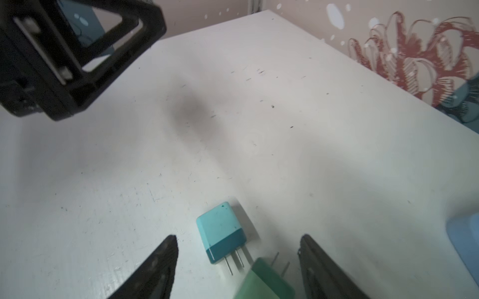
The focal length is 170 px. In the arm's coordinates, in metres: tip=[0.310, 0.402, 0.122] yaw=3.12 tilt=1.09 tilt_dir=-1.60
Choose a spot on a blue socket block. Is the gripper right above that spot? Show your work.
Blue socket block: at (222, 233)
Spot straight below the gripper: (235, 258)
Gap right in the image ≈ -0.013 m
Gap up in the image ≈ 0.019 m
Image right, in the arm's axes = (cos(yaw), sin(yaw)) = (cos(3.12), sin(3.12)) = (-1.000, 0.022)
Image up, in the arm's axes = (-sin(yaw), cos(yaw)) = (-0.022, -1.000)
Move = gap right × image right + gap up × image up = -0.013 × (-1.000, 0.022) + 0.019 × (-0.022, -1.000) = (0.013, -0.019) m
Target = tip + move = (0.310, 0.402) + (0.013, -0.019) = (0.323, 0.383) m
Distance to move = √(0.013² + (-0.019)²) = 0.023 m
Lined up (within 0.02 m)? 0.023 ≥ 0.02, so no
